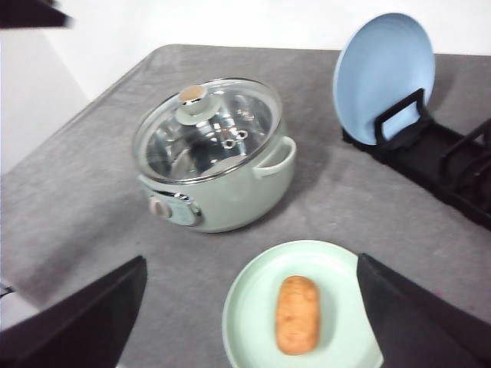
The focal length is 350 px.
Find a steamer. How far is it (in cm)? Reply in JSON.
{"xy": [245, 199], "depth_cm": 49.0}
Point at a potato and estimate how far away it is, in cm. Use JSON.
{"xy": [298, 314], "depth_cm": 38.8}
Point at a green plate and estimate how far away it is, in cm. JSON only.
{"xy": [253, 300], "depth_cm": 46.1}
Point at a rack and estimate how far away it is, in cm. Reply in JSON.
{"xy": [445, 169], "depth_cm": 48.4}
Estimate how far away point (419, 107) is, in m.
0.579
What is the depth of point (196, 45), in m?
1.066
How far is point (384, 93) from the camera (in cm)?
57.8
